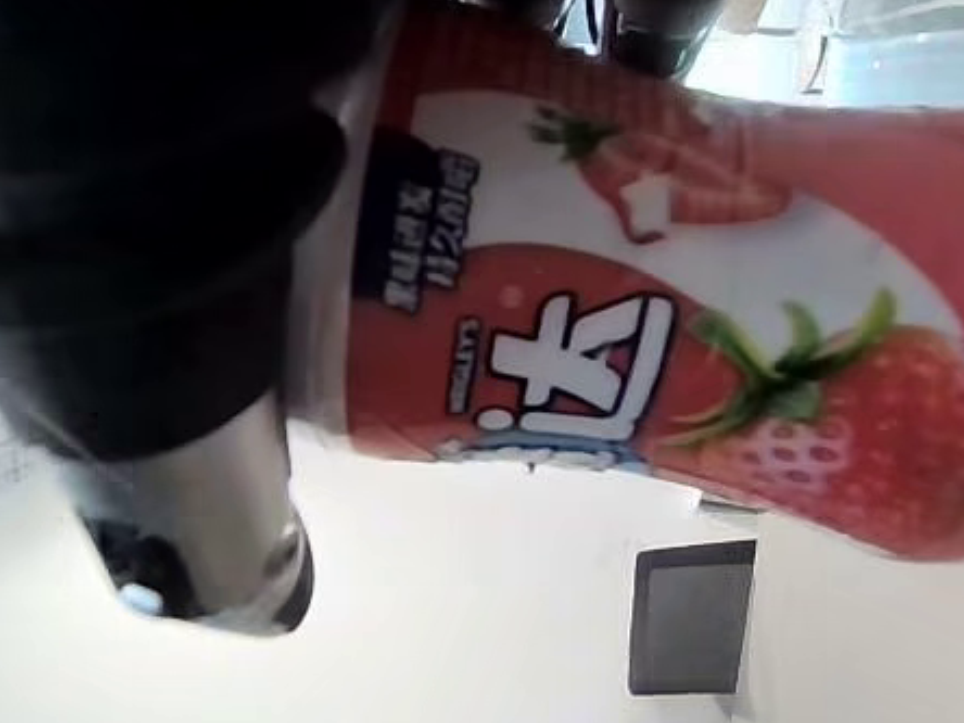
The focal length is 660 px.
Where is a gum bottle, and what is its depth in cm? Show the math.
Position in the image: (693, 318)
Edges: (674, 478), (746, 105)
Apparent size = √((746 − 674)² + (478 − 105)²) = 380 px
Physical size ≈ 4.9 cm
Distance = focal length × physical size / apparent size = 660 × 4.9 / 380 = 8.5 cm
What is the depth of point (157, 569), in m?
0.078
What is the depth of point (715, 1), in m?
0.088
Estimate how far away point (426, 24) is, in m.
0.079
